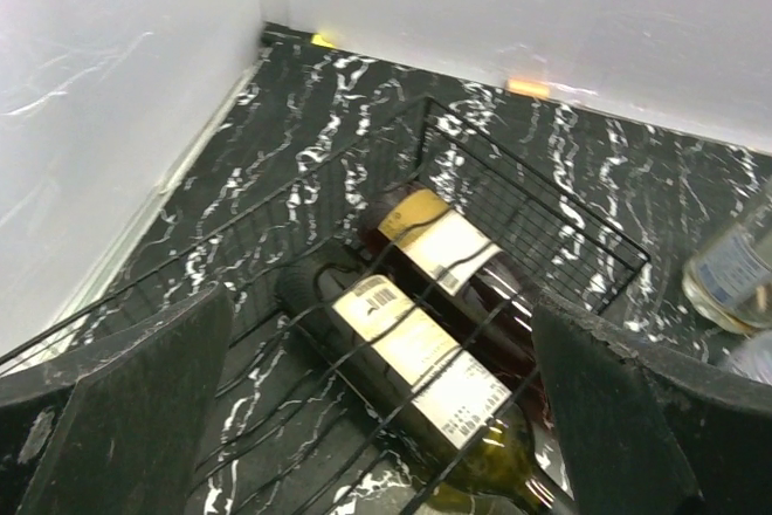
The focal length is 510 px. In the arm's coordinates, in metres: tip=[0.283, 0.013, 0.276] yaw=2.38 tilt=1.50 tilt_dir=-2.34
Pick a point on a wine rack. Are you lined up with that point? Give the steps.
Wine rack: at (297, 438)
Spot straight below the gripper: (349, 476)
Gap right in the image ≈ -0.040 m
Gap up in the image ≈ 0.027 m
Image right, in the arm's axes = (cos(yaw), sin(yaw)) = (cos(2.38), sin(2.38)) = (-0.724, 0.690)
Image up, in the arm's axes = (-sin(yaw), cos(yaw)) = (-0.690, -0.724)
Move = gap right * image right + gap up * image up = -0.040 * (-0.724, 0.690) + 0.027 * (-0.690, -0.724) = (0.010, -0.047) m
Goal = tip + move = (0.283, 0.013) + (0.010, -0.047) = (0.293, -0.034) m
Distance to move = sqrt(0.010^2 + (-0.047)^2) = 0.048 m
Lined up (within 0.02 m)? 0.048 >= 0.02, so no
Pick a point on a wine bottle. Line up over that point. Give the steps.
Wine bottle: at (363, 324)
Spot straight below the gripper: (349, 476)
Gap right in the image ≈ 0.003 m
Gap up in the image ≈ 0.081 m
Image right, in the arm's axes = (cos(yaw), sin(yaw)) = (cos(2.38), sin(2.38)) = (-0.724, 0.690)
Image up, in the arm's axes = (-sin(yaw), cos(yaw)) = (-0.690, -0.724)
Move = gap right * image right + gap up * image up = 0.003 * (-0.724, 0.690) + 0.081 * (-0.690, -0.724) = (-0.058, -0.057) m
Goal = tip + move = (0.283, 0.013) + (-0.058, -0.057) = (0.225, -0.044) m
Distance to move = sqrt((-0.058)^2 + (-0.057)^2) = 0.081 m
Lined up before the move (within 0.02 m)? 0.081 >= 0.02, so no
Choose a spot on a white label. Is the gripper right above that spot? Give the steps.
White label: at (731, 269)
Spot straight below the gripper: (349, 476)
Gap right in the image ≈ 0.309 m
Gap up in the image ≈ 0.150 m
Image right, in the arm's axes = (cos(yaw), sin(yaw)) = (cos(2.38), sin(2.38)) = (-0.724, 0.690)
Image up, in the arm's axes = (-sin(yaw), cos(yaw)) = (-0.690, -0.724)
Move = gap right * image right + gap up * image up = 0.309 * (-0.724, 0.690) + 0.150 * (-0.690, -0.724) = (-0.327, 0.105) m
Goal = tip + move = (0.283, 0.013) + (-0.327, 0.105) = (-0.044, 0.118) m
Distance to move = sqrt((-0.327)^2 + 0.105^2) = 0.343 m
Lined up (within 0.02 m)? 0.343 >= 0.02, so no
